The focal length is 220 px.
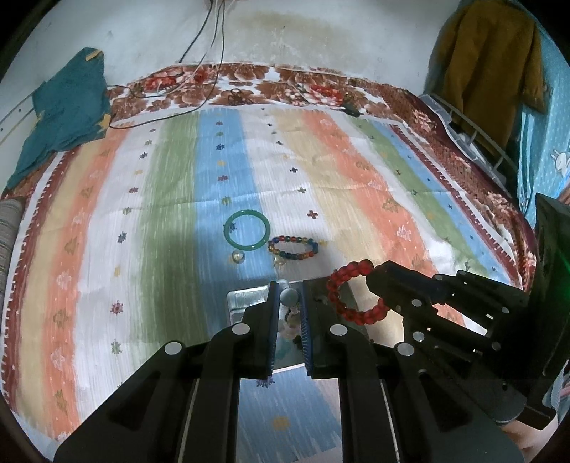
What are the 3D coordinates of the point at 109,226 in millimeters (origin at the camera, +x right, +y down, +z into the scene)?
(-308, -15, 284)

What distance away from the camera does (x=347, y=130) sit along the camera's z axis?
0.614 metres

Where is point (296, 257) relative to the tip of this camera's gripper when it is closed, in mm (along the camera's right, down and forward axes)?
(12, -1, 194)

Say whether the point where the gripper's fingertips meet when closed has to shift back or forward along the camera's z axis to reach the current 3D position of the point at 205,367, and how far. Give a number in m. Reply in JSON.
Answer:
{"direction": "back", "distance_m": 0.076}

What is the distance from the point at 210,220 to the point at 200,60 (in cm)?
80.0

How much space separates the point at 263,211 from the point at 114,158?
0.404 meters

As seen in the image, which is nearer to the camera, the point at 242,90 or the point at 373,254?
the point at 373,254

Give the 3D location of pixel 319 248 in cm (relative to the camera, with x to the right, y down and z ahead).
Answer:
(4.7, 2.1, 34.2)

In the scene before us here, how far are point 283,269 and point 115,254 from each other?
0.874 ft

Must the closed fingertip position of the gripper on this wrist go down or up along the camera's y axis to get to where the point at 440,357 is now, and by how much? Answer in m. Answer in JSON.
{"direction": "down", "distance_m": 0.025}

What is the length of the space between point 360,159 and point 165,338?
1.842 feet

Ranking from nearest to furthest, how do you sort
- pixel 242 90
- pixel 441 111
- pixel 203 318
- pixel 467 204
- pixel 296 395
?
pixel 296 395, pixel 203 318, pixel 467 204, pixel 242 90, pixel 441 111

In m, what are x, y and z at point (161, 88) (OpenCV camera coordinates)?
(-0.485, -0.561, 0.590)

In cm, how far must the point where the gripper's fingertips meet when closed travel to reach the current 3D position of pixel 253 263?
18.8

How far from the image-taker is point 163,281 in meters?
0.260

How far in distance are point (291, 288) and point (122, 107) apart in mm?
861

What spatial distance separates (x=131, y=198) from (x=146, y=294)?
200 mm

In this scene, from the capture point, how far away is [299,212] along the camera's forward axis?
0.376 meters

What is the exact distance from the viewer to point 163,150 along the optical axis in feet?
1.370

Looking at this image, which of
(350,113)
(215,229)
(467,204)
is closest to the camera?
(215,229)

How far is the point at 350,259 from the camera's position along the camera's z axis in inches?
13.37

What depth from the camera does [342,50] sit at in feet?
2.378

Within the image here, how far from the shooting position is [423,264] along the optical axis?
0.366 metres

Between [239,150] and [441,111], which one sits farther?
[441,111]

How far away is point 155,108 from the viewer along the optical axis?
0.531 m

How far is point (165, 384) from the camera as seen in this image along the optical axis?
0.046m

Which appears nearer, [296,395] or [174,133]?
[296,395]
